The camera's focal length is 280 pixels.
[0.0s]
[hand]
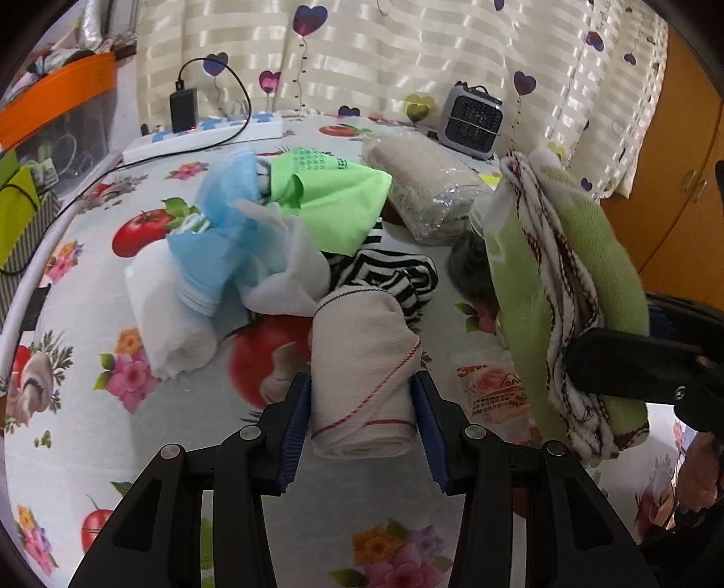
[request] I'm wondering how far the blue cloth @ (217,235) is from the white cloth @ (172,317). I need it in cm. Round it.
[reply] approximately 5 centimetres
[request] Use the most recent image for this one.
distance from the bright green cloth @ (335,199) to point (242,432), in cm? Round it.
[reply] approximately 16 centimetres
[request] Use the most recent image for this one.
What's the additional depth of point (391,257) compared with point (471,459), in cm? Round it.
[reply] approximately 11 centimetres
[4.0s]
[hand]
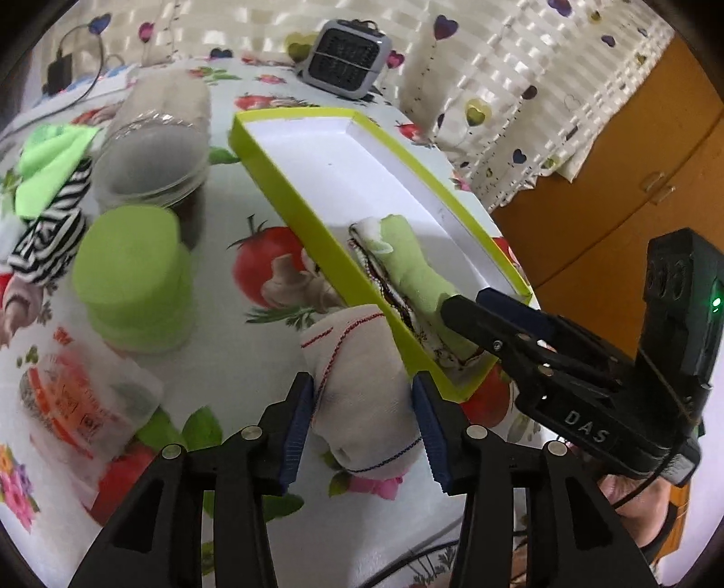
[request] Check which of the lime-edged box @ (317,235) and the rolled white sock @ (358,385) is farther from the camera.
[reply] the lime-edged box
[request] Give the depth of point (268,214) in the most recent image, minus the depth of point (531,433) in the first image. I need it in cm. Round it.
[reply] 5 centimetres
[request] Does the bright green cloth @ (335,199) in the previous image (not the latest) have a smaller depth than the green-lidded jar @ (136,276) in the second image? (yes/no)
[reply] no
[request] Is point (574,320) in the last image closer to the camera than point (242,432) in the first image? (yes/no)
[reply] no
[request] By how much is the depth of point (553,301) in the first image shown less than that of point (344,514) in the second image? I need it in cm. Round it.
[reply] 5 centimetres
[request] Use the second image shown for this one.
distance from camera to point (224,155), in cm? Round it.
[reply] approximately 20 centimetres
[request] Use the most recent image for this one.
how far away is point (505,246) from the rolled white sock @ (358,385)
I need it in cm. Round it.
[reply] approximately 28 centimetres
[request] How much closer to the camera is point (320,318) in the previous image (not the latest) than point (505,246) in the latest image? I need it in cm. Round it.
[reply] 17 centimetres
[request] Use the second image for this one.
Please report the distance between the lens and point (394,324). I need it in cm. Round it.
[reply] approximately 15 centimetres
